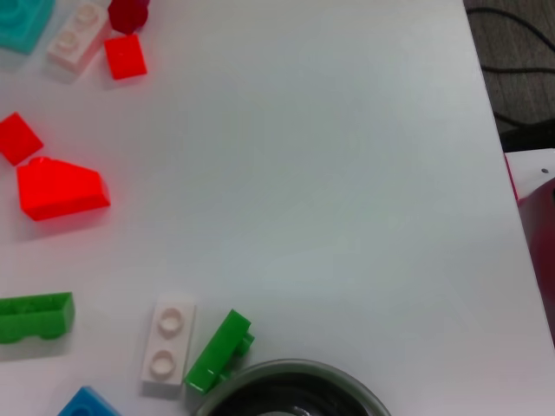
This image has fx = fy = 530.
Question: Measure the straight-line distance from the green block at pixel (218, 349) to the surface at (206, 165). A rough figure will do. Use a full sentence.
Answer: The green block at pixel (218, 349) and the surface at (206, 165) sit about 0.08 m from each other.

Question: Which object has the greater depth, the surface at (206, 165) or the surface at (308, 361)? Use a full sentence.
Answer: Comparing how far the surface at (206, 165) and the surface at (308, 361) are from the camera, the farther is the surface at (206, 165).

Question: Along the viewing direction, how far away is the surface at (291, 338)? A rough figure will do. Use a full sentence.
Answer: The surface at (291, 338) is at a depth of 0.22 m.

